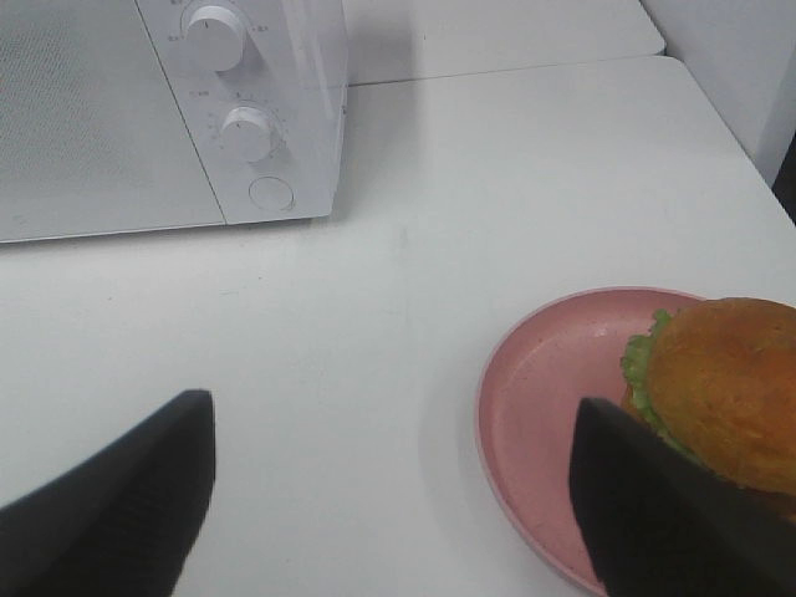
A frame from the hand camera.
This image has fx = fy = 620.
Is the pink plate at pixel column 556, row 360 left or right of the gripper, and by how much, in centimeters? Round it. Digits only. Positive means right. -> 11
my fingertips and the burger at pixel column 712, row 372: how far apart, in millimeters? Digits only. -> 205
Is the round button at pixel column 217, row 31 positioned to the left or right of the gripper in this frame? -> left
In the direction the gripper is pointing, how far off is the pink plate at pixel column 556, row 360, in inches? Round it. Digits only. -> 11
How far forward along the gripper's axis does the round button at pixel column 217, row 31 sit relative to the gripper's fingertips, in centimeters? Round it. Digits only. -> 32
